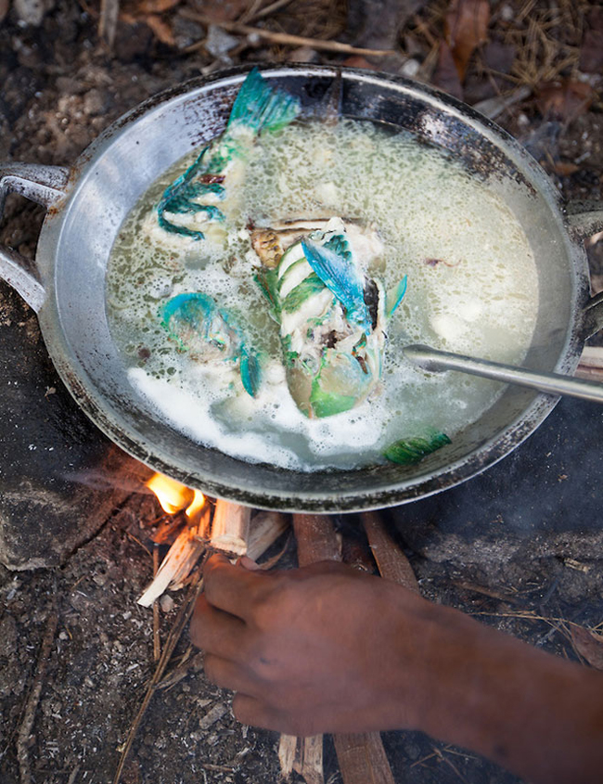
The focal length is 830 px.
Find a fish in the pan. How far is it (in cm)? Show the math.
Location: (327, 315)
Endpoints: (304, 226), (347, 410)
Apparent size = √((347 − 304)² + (410 − 226)²) = 189 px
True size ≈ 9.4 cm
Depth = focal length × true size ÷ apparent size = 830 × 9.4 ÷ 189 = 41.3 cm
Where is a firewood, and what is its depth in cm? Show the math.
Location: (179, 559)
Endpoints: (146, 606), (210, 511)
Apparent size = √((210 − 146)² + (606 − 511)²) = 115 px
True size ≈ 6.4 cm
Depth = focal length × true size ÷ apparent size = 830 × 6.4 ÷ 115 = 46.2 cm
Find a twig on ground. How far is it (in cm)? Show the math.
Location: (283, 36)
Endpoints: (179, 12), (392, 53)
Apparent size = √((392 − 179)² + (53 − 12)²) = 217 px
True size ≈ 15.8 cm
Depth = focal length × true size ÷ apparent size = 830 × 15.8 ÷ 217 = 60.4 cm
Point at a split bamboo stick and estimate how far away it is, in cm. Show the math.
Location: (388, 553)
Endpoints: (364, 512), (417, 593)
Apparent size = √((417 − 364)² + (593 − 512)²) = 97 px
True size ≈ 5.4 cm
Depth = focal length × true size ÷ apparent size = 830 × 5.4 ÷ 97 = 46.2 cm
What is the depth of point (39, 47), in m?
0.582
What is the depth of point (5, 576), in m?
0.458
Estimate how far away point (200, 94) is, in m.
0.448
